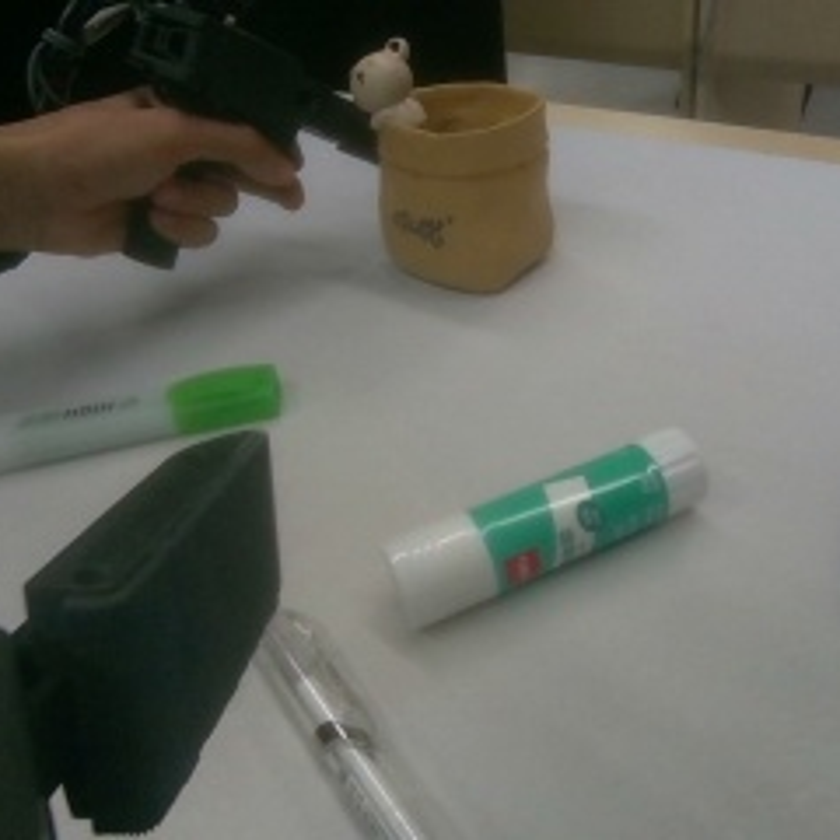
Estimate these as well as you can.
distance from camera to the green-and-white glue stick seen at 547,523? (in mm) about 212 mm
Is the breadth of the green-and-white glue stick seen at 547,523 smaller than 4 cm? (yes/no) yes
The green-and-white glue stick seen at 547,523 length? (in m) about 0.094 m
